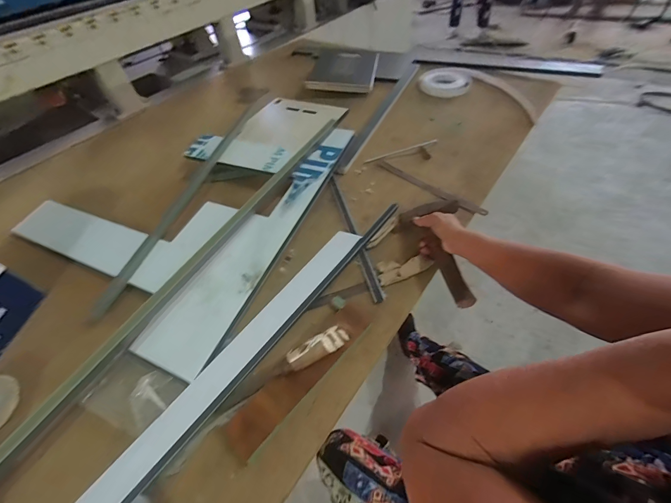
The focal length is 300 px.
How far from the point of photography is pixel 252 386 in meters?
0.479

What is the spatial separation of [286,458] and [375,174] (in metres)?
0.634

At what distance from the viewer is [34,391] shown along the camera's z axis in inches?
19.93

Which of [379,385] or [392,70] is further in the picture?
[392,70]

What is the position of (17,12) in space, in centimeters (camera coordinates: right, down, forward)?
(-89.2, -67.1, 84.8)

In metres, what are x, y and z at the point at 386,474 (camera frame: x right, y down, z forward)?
(0.079, 0.346, 0.468)

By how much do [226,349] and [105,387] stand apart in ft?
0.638

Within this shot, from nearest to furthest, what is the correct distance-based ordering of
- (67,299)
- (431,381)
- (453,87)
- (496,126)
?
(67,299), (431,381), (496,126), (453,87)

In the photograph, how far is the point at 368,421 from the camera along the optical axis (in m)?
0.930

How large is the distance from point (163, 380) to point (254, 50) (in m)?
1.909

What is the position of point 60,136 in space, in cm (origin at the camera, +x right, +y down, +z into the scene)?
(-111.6, -46.9, 122.7)

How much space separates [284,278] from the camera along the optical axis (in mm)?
598

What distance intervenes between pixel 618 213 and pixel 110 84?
2.270 meters

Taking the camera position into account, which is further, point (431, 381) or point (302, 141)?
point (302, 141)

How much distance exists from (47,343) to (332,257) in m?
0.536

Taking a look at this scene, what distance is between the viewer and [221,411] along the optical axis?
453mm

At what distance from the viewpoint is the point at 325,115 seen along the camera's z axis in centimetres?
100.5

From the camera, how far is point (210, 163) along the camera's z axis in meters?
0.850

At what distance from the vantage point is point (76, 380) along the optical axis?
488 mm

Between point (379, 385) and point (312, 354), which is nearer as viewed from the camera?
point (312, 354)

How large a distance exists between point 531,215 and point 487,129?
68.6 centimetres

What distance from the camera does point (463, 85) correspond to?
44.10 inches

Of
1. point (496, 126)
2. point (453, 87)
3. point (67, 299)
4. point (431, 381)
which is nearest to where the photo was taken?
point (67, 299)
